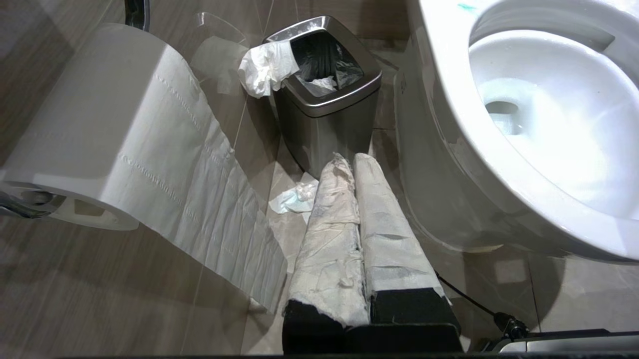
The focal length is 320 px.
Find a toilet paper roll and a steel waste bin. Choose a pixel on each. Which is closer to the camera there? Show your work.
Toilet paper roll: at (99, 129), depth ~ 15.9 cm
Steel waste bin: at (326, 99), depth ~ 58.2 cm
Depths: 15.9 < 58.2
Closer: toilet paper roll
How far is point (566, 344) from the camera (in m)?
0.427
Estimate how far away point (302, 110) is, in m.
0.598
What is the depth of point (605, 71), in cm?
52.5
